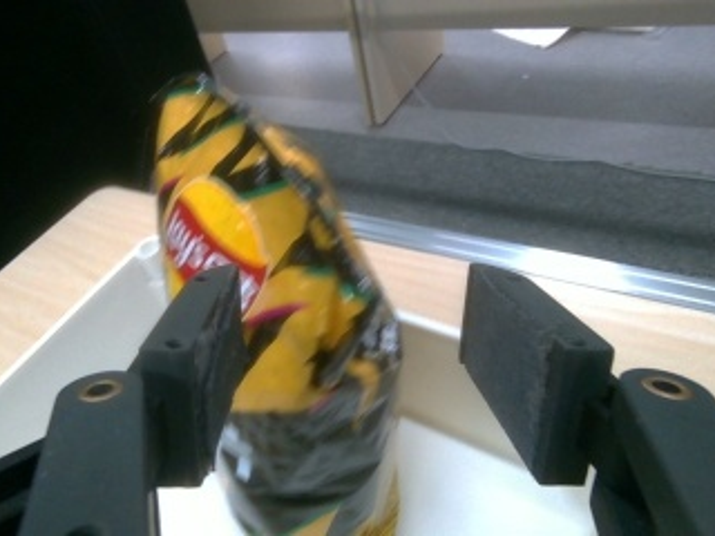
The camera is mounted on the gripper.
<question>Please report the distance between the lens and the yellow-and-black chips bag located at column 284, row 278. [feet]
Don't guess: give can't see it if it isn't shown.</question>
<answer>0.4</answer>
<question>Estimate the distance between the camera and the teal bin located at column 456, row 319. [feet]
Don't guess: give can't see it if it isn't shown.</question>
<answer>can't see it</answer>
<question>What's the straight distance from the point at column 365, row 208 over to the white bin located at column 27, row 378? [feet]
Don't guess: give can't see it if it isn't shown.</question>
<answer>4.1</answer>
